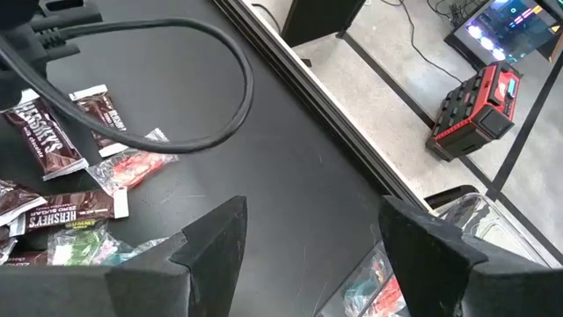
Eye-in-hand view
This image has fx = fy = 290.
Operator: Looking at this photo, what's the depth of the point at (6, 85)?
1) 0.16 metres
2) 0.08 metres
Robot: 1)
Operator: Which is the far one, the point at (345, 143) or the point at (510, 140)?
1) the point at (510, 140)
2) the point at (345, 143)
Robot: 1)
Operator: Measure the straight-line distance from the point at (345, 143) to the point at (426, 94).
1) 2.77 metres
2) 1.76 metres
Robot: 2)
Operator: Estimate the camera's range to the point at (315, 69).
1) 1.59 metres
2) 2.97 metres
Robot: 1)
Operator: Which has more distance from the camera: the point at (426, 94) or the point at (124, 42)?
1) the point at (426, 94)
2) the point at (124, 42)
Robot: 1)
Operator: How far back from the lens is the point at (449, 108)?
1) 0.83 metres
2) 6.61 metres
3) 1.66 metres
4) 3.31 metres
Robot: 3)
